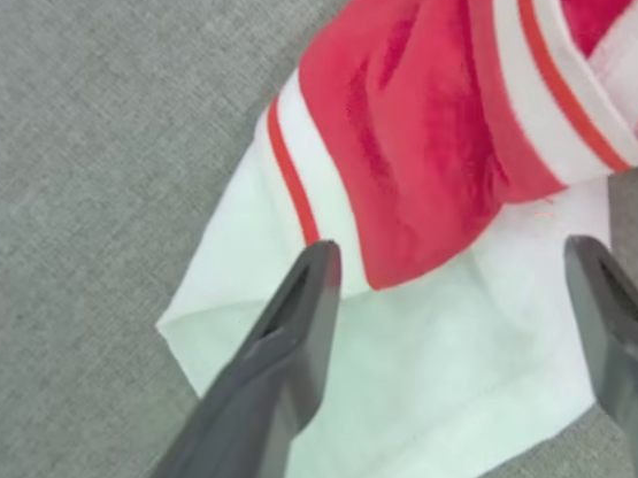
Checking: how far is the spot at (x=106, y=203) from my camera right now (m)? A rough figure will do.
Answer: 0.17 meters
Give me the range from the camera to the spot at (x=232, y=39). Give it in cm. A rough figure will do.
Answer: 16 centimeters
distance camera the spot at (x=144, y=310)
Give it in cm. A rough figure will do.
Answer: 17 centimeters
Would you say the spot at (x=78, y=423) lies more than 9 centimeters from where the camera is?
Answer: yes
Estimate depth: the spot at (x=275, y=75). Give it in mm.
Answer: 156 millimeters
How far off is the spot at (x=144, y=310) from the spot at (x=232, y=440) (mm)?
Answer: 102 millimeters
